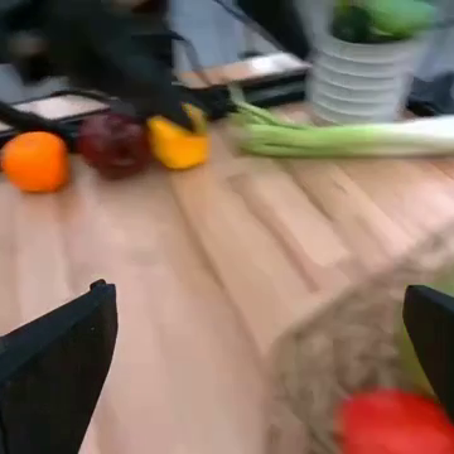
* **shift to point the jaws at the red fruit at (x=396, y=421):** Right by 80 mm / down by 118 mm
* **hand lateral shift for the yellow pepper:** Left by 72 mm
